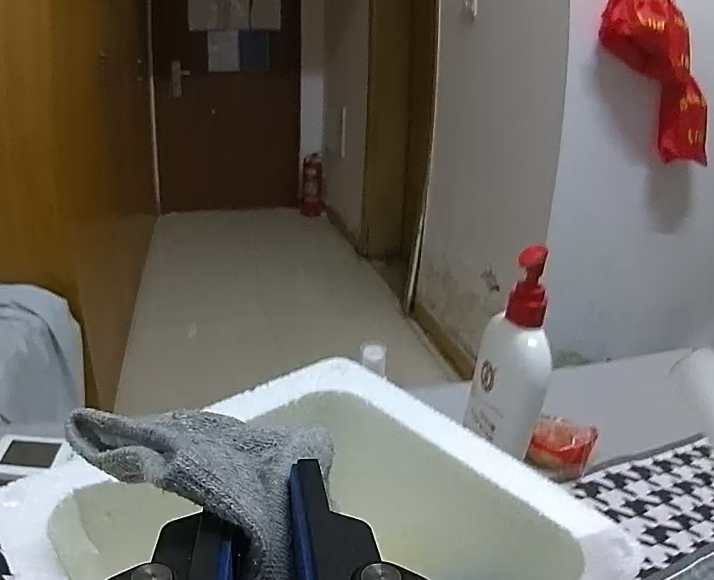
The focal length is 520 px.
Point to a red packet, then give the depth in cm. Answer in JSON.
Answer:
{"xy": [563, 443], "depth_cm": 42.7}

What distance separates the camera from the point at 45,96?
1005mm

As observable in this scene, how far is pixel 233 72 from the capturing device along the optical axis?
3.413 m

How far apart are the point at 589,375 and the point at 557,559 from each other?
0.460 metres

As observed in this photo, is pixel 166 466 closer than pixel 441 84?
Yes

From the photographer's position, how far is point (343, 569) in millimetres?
80

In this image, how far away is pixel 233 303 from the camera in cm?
237.5

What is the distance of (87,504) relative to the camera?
0.163 m

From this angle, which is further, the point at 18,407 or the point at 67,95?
the point at 67,95

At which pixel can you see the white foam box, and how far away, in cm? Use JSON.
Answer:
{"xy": [506, 464], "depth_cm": 19.7}

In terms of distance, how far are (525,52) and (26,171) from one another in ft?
4.625

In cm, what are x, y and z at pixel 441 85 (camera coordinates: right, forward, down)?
(35.6, 193.9, -80.5)

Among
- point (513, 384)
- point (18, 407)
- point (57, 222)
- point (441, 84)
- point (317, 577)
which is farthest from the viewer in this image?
point (441, 84)

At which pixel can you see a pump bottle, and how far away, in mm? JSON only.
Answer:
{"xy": [510, 379], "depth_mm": 342}

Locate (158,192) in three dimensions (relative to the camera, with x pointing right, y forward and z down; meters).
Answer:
(-1.424, 3.582, -0.735)

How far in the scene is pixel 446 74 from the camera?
1.896 metres

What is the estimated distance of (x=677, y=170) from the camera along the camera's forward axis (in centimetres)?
146.2

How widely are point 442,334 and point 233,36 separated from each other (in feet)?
8.523

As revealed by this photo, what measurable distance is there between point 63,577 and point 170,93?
3738mm

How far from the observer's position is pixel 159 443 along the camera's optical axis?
0.097 m
